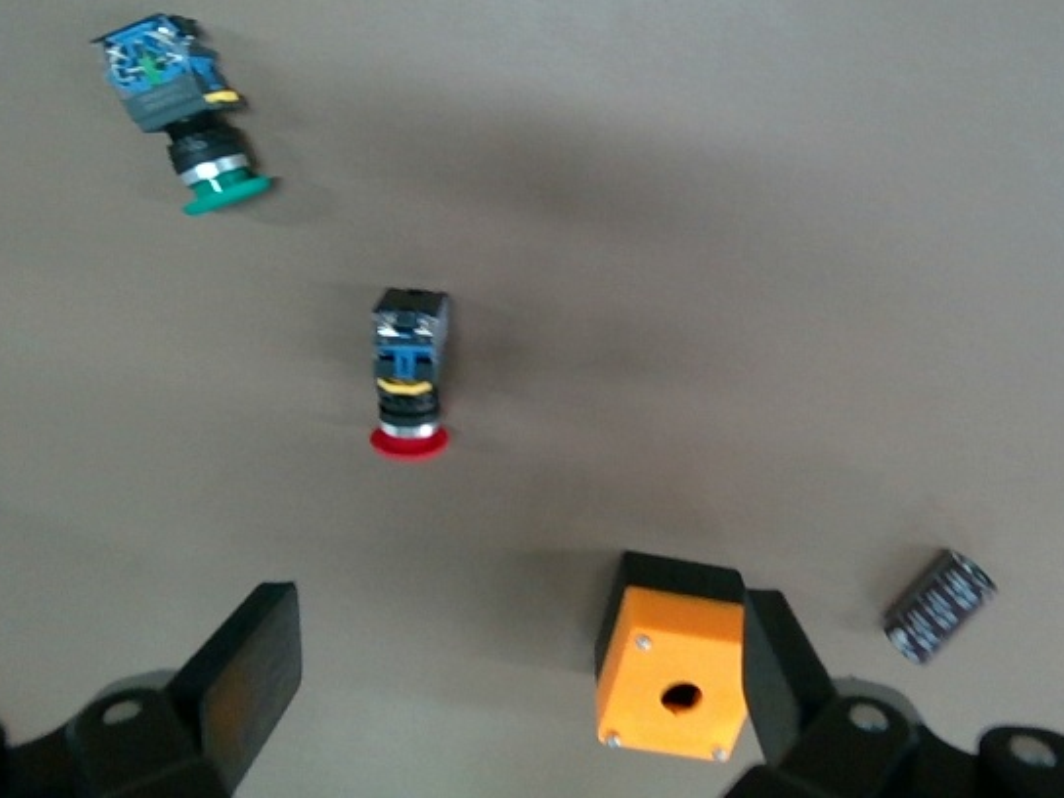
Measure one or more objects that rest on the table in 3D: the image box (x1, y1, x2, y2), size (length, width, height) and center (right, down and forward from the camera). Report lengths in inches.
- black cylindrical capacitor: [882, 550, 998, 665], [2.5, 1.1, 1.1], [9.0, 4.5, 16.9] in

